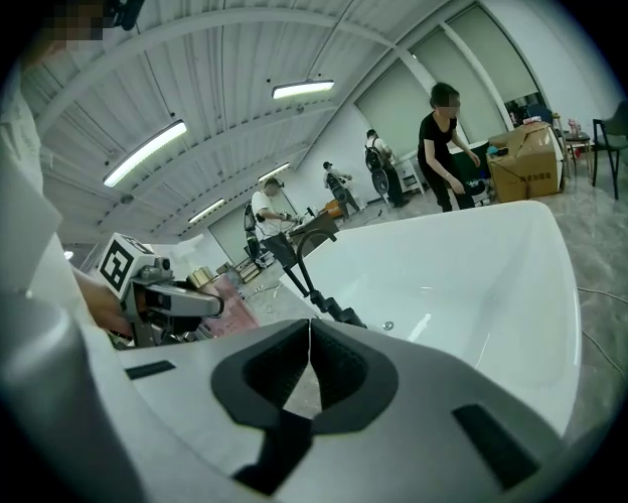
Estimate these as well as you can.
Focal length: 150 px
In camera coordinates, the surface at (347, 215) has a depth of 156.7 inches.
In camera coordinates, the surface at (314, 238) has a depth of 82.9 inches.
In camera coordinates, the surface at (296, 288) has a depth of 35.8 inches.
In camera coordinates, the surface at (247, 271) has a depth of 187.6 inches.
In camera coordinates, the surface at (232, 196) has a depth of 169.2 inches.
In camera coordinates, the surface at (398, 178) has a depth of 102.0 inches.
